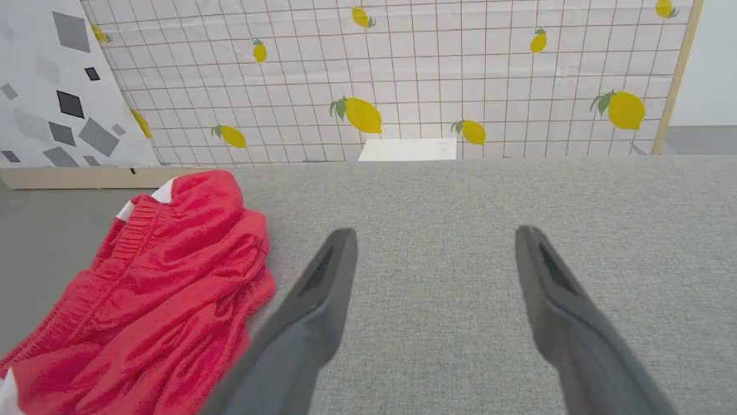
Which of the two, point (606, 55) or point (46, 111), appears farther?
point (46, 111)

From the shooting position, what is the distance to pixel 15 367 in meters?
0.234

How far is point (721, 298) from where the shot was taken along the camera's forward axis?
230mm

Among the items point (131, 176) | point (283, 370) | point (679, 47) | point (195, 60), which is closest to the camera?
point (283, 370)

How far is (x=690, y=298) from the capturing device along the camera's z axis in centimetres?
23.6

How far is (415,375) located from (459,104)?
29.82 inches

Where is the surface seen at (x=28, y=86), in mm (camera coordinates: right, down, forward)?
(-831, -298, 1069)

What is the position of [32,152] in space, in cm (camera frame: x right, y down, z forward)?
(-92.4, -15.2, 120.7)

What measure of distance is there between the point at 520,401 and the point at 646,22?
0.826 metres

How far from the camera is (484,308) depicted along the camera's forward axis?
10.18 inches

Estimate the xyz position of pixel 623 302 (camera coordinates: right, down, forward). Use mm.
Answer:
(165, 61, 243)

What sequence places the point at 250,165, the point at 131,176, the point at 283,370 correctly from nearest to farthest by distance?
the point at 283,370, the point at 250,165, the point at 131,176

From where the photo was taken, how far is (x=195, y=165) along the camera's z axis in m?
1.112

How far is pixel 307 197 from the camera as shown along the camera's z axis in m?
0.414

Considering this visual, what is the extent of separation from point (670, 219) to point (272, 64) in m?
0.835

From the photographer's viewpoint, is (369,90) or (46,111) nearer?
(369,90)

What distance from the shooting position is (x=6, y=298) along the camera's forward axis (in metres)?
0.953

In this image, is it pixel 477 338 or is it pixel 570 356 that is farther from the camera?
pixel 477 338

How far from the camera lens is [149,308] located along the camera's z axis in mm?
262

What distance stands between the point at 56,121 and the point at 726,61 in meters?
1.690

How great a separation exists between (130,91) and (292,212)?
33.65 inches

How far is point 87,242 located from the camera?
106.6cm

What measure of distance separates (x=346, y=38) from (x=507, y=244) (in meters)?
0.687
